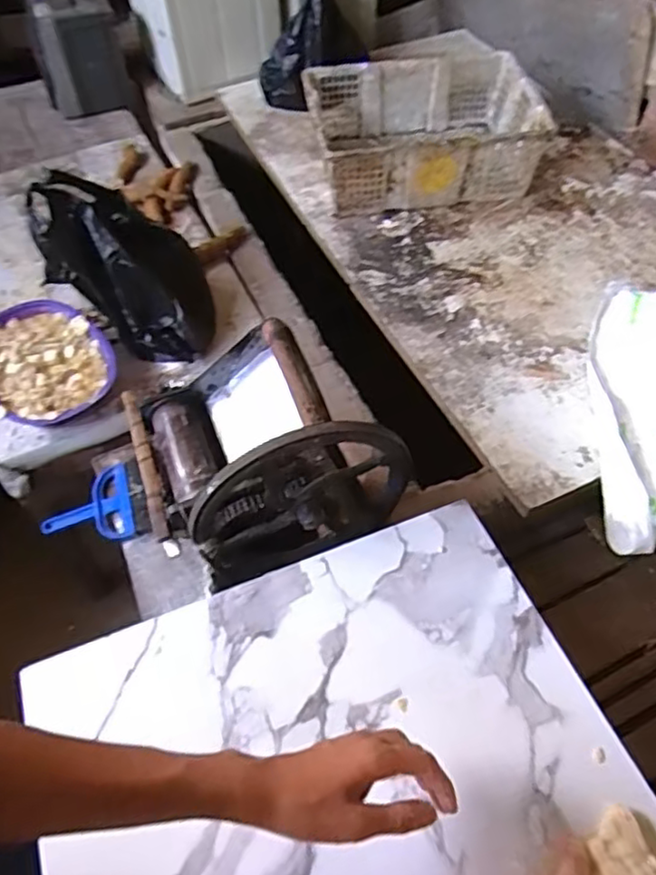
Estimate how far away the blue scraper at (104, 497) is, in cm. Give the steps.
Opposite edges: (40, 526), (136, 526)
Actual size ~ 14.7 cm
Apparent size = 136 - 40 = 96 px
Focal length ~ 650 px
Distance = focal length * actual size / apparent size = 650 * 14.7 / 96 = 99.5 cm
